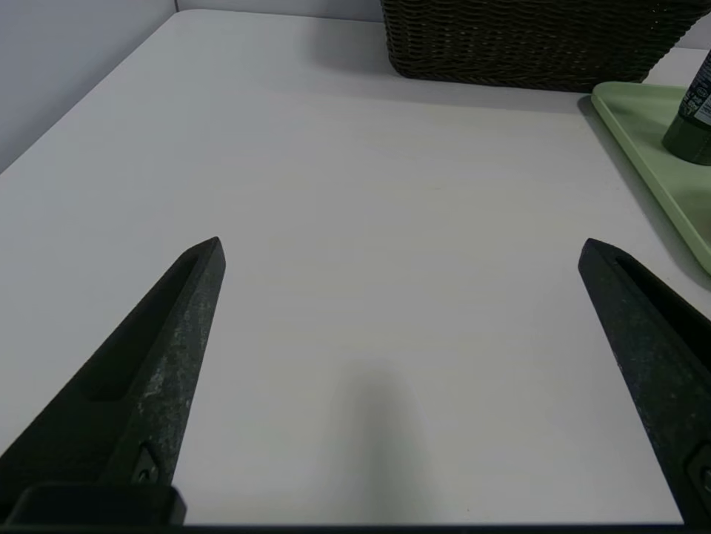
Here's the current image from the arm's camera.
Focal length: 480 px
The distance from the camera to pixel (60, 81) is 0.37 m.
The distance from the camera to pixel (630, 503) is 0.18 m.
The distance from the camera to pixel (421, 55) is 0.42 m.
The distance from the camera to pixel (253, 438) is 0.19 m.
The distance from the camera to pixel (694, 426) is 0.08 m.
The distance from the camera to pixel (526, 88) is 0.43 m.
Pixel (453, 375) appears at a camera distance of 0.22 m.
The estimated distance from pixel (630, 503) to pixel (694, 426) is 0.13 m.
